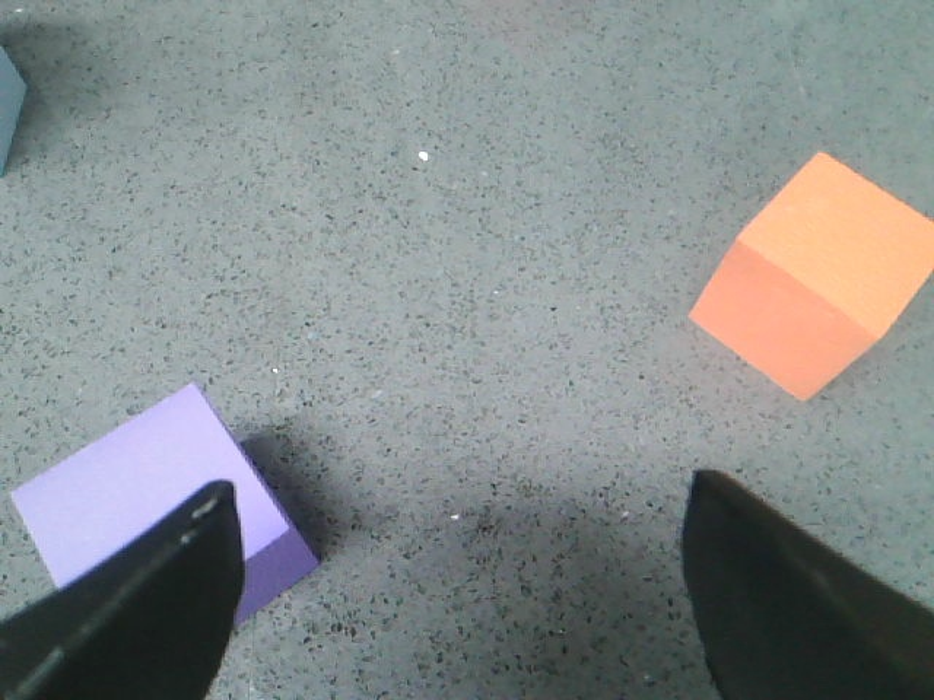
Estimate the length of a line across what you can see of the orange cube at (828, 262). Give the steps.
Physical size ≈ 8.2 cm
Edges: (753, 363), (882, 191)
Size in the image = √((882 − 753)² + (363 − 191)²) = 215 px
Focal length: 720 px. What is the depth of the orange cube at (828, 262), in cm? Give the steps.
Distance = focal length × physical size / size in the image = 720 × 8.2 / 215 = 27.5 cm
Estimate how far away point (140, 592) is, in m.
0.082
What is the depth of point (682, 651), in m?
0.259
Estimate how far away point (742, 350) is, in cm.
30.9
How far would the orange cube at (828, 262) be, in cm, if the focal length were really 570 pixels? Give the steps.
Distance = focal length × physical size / size in the image = 570 × 8.2 / 215 = 21.7 cm
